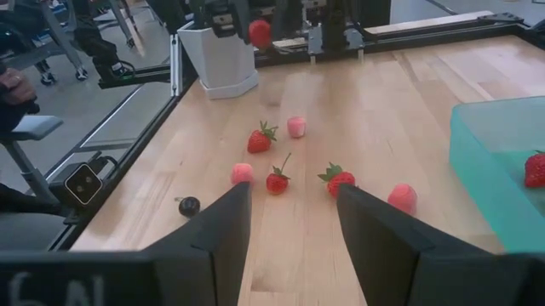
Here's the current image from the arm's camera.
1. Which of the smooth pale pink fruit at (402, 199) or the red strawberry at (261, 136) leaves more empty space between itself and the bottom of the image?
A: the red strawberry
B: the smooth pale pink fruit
A
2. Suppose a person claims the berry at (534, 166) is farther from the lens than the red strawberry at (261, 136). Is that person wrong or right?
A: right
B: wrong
B
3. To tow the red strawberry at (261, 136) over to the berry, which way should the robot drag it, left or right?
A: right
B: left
A
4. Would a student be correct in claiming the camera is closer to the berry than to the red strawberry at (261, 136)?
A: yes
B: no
A
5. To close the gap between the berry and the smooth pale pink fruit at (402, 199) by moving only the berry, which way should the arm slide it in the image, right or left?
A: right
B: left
B
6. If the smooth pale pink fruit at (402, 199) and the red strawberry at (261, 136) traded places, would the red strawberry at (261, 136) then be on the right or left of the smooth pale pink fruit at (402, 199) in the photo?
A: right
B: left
A
